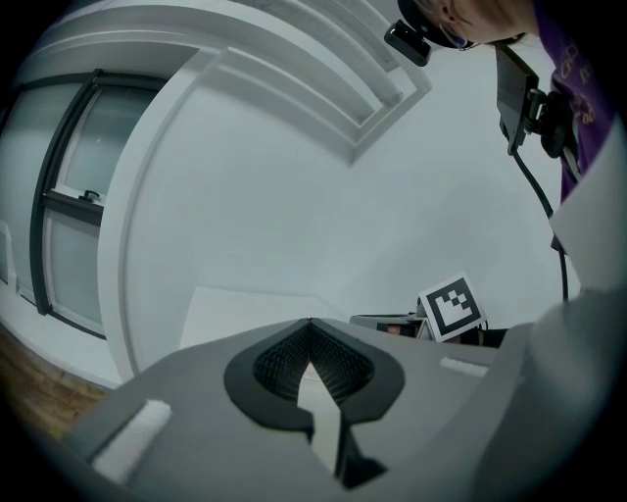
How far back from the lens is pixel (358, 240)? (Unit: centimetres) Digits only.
70.9
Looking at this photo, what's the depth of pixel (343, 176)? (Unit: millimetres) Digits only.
851
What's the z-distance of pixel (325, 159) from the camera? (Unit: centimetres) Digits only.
76.5
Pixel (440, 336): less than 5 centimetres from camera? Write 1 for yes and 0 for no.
0
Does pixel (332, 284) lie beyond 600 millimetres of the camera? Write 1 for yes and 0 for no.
1
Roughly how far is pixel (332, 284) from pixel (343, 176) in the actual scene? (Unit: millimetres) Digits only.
648
